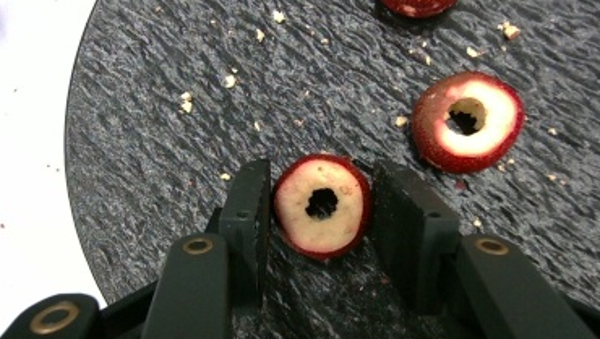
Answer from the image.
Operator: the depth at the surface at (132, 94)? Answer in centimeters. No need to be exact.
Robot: 13
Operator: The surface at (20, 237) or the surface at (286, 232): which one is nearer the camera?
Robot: surface at (286, 232)
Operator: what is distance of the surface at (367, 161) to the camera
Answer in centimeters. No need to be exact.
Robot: 12
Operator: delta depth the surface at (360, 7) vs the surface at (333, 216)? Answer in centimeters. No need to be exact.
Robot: 4
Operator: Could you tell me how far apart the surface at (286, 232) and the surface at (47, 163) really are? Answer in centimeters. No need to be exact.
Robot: 13
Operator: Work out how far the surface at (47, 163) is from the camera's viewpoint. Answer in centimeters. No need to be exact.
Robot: 15
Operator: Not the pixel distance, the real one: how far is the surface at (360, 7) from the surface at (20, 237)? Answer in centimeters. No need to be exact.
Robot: 17
